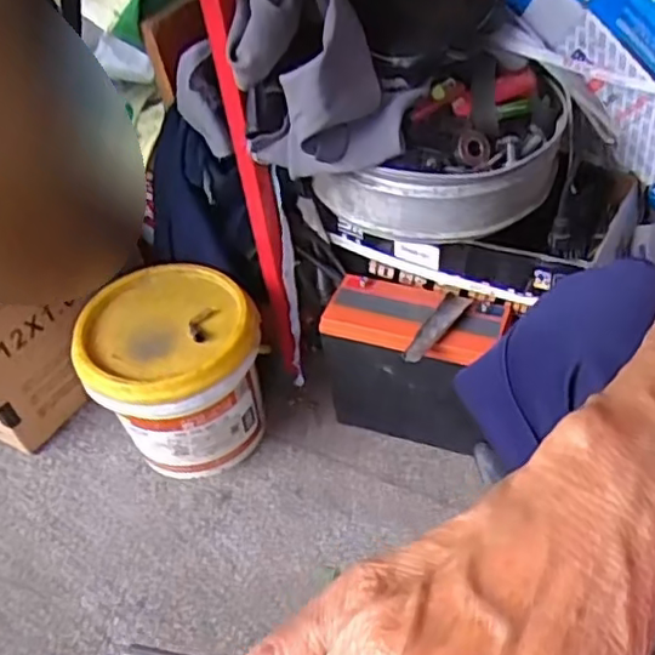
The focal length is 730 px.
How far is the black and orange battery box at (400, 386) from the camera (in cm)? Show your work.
Endpoints: (328, 301), (495, 343)
True size ≈ 18.3 cm
Size in pixels = √((495 − 328)² + (343 − 301)²) = 172 px
Distance from the camera = focal length × true size / size in pixels = 730 × 18.3 / 172 = 77.7 cm
